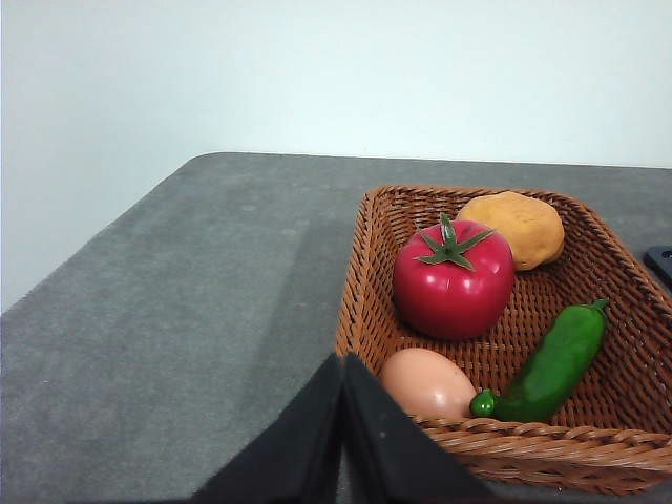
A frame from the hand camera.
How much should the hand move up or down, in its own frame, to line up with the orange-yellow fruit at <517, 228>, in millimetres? down: 43 millimetres
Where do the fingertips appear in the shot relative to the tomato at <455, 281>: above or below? below
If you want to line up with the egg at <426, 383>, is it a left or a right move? right
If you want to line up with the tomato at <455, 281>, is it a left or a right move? right
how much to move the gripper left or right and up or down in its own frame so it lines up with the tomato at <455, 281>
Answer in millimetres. right: 69 millimetres; down: 51 millimetres
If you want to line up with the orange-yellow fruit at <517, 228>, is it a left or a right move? right
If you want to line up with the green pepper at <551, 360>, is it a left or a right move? right
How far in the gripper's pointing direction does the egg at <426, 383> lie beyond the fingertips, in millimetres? 100 millimetres
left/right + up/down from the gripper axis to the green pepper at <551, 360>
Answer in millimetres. right: 117 millimetres; down: 82 millimetres
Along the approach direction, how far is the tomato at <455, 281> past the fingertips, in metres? 0.169 metres
